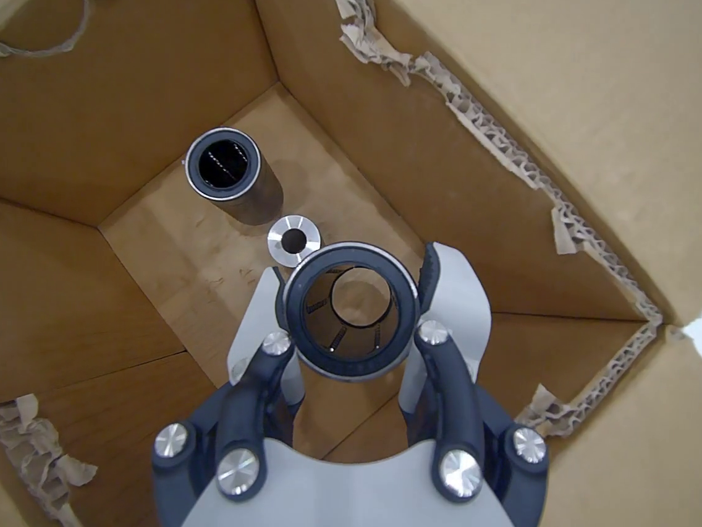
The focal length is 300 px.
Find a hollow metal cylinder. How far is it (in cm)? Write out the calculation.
Pixel: (228, 171)
Edges: (217, 206), (257, 146)
Span in pixels = sqrt((257 - 217)^2 + (206 - 146)^2) = 72 px
Actual span: about 4.8 cm
Distance from the camera = focal length * actual span / span in pixels = 300 * 4.8 / 72 = 20.0 cm
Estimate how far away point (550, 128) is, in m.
0.105
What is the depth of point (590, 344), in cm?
12.2
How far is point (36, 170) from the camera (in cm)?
18.3
